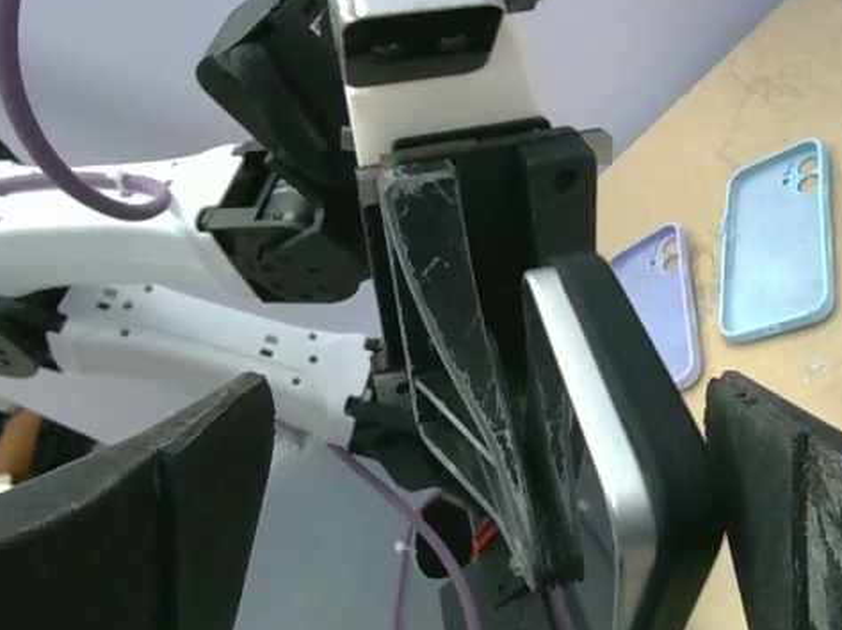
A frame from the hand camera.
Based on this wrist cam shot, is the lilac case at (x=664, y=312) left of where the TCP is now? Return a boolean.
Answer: False
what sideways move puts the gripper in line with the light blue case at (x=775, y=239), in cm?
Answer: From here, 19.0 cm right.
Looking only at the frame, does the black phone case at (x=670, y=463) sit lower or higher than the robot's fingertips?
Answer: The black phone case at (x=670, y=463) is lower in the frame.
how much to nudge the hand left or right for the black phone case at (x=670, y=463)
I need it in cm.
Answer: It comes to 2.8 cm right.
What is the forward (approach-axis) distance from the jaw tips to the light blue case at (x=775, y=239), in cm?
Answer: 28.3 cm ahead.
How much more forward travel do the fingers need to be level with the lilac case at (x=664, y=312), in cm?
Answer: Looks like 26.8 cm.
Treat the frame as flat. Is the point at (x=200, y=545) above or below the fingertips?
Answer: In the frame, the point at (x=200, y=545) is below the fingertips.
